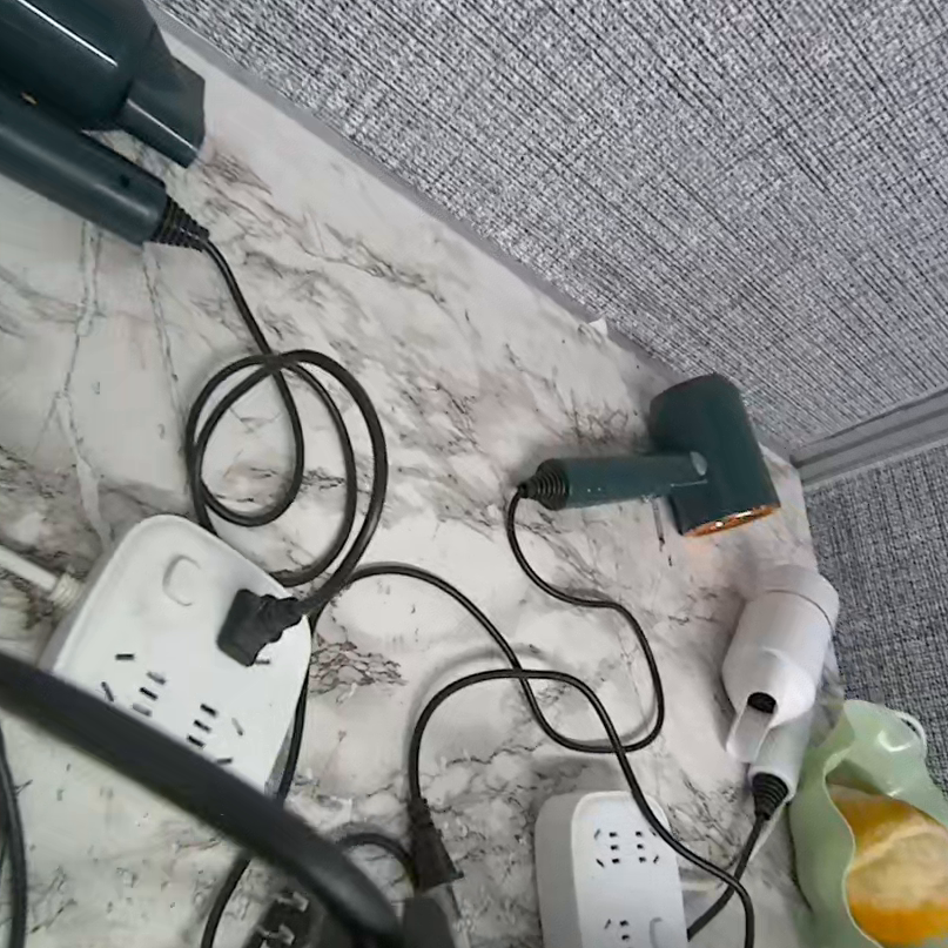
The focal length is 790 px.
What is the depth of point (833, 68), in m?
0.516
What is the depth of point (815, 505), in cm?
88.7
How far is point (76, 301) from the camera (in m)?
0.358
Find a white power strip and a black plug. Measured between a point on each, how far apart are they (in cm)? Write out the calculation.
White power strip: at (132, 647), depth ≈ 29.4 cm
Black plug: at (264, 613), depth ≈ 31.2 cm
Offset across the image ≈ 4.8 cm
Depth offset = 31.2 - 29.4 = 1.8 cm
Straight-line distance = √(offset across the image² + depth offset²) = √(4.8² + 1.8²) = 5.1 cm
